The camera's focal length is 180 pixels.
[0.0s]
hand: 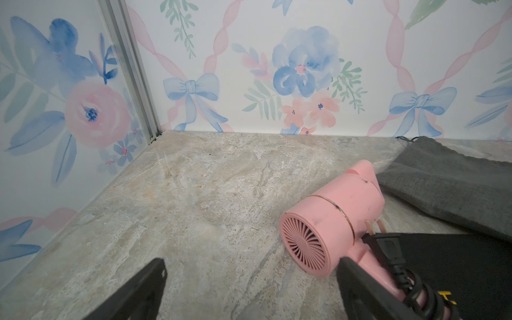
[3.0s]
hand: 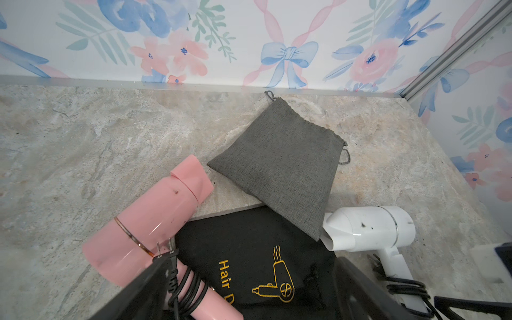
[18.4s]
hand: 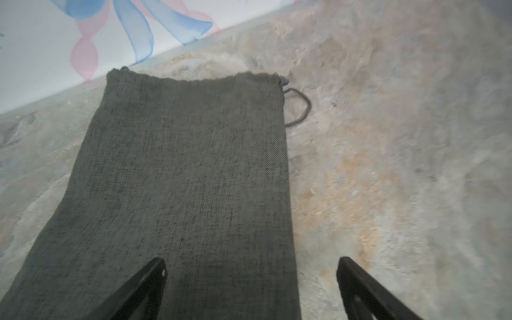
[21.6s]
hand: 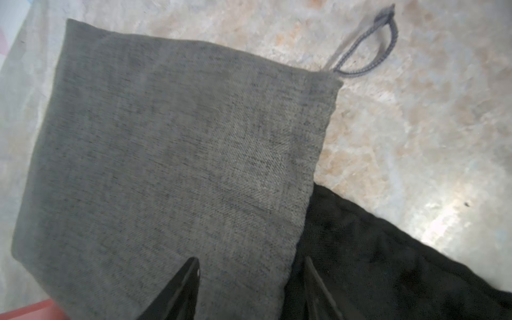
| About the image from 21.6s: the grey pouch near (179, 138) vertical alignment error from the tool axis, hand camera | Up by 45 millimetres |
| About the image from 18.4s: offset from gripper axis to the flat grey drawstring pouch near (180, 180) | Left by 65 millimetres, up by 2 millimetres |
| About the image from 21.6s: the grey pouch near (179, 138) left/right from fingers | Left by 52 millimetres |
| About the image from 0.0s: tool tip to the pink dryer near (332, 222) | 106 millimetres |
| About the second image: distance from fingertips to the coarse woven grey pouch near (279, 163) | 251 millimetres |
